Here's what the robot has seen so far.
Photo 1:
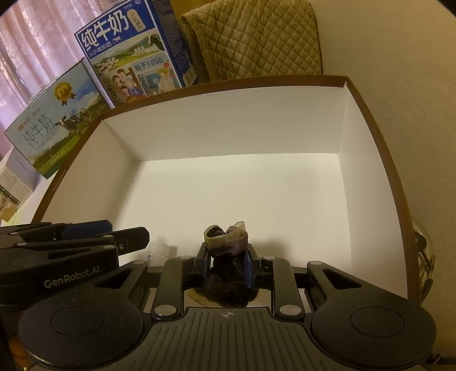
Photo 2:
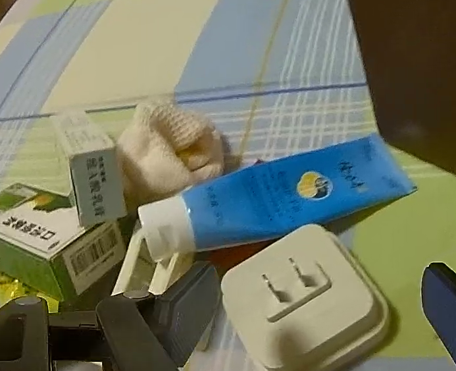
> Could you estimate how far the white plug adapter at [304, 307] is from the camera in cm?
20.1
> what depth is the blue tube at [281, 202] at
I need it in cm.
24.5
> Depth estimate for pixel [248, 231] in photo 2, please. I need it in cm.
23.4
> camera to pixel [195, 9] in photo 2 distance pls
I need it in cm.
43.3
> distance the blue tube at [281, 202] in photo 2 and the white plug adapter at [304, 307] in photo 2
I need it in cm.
6.2
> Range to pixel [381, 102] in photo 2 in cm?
24.3
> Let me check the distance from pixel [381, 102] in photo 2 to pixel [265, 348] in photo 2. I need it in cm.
13.5
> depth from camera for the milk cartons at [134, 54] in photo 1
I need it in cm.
36.2
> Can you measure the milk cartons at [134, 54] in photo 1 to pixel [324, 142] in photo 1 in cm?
42.6
